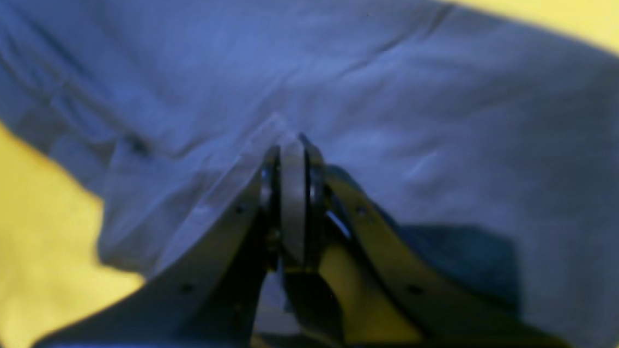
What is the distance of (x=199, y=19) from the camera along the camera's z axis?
0.164 meters

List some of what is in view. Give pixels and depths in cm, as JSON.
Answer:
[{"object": "T-shirt", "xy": [411, 90], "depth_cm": 14.0}]

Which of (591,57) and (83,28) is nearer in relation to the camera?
(591,57)

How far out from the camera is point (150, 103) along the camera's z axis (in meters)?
0.156

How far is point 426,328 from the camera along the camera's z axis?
0.162 feet

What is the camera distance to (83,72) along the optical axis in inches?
6.93

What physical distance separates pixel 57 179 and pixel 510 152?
0.835 ft

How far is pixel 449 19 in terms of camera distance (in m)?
0.139

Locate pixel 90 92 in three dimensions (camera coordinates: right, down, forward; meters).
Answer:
(-0.126, -0.047, 0.167)

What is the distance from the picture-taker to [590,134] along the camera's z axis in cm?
12.5

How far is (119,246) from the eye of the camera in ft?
0.486

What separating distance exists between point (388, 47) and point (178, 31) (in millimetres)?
115

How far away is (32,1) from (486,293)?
310 mm

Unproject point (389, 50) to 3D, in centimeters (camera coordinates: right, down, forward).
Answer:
(3.8, -5.8, 14.3)

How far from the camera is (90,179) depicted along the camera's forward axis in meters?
0.176

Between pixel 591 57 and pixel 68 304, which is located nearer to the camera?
pixel 591 57

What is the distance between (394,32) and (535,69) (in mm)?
62

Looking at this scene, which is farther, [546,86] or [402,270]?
[546,86]
